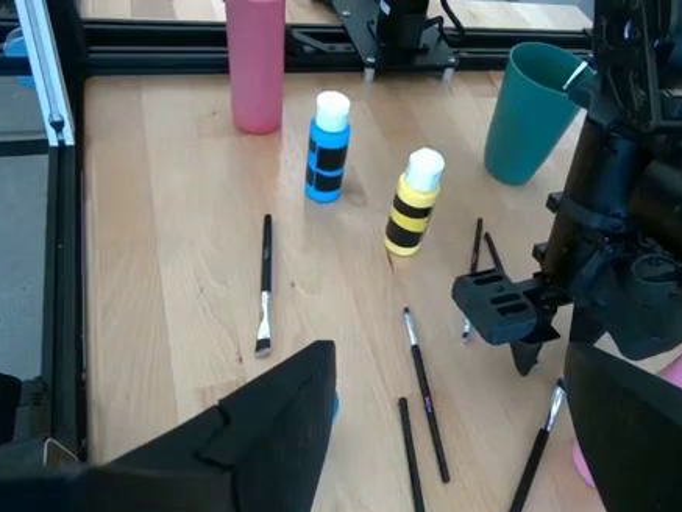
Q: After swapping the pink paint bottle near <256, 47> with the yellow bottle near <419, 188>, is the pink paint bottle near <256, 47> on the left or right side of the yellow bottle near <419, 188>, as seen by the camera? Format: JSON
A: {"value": "right"}
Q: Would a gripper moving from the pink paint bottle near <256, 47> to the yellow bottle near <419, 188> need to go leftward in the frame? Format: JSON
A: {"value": "no"}
